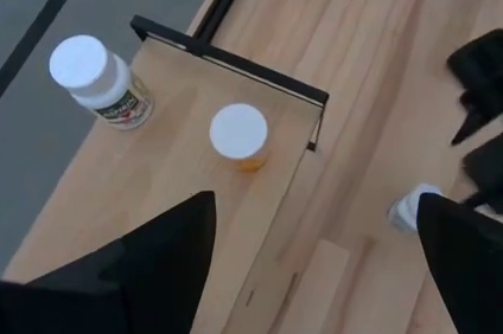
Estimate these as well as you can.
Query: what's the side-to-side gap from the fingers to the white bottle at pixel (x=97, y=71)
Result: left: 15.3cm
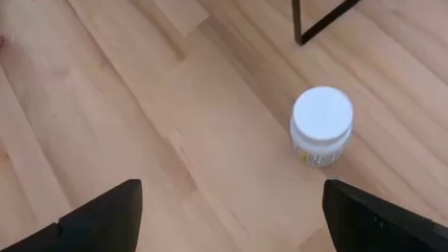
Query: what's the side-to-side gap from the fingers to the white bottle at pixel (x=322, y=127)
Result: right: 7.7cm
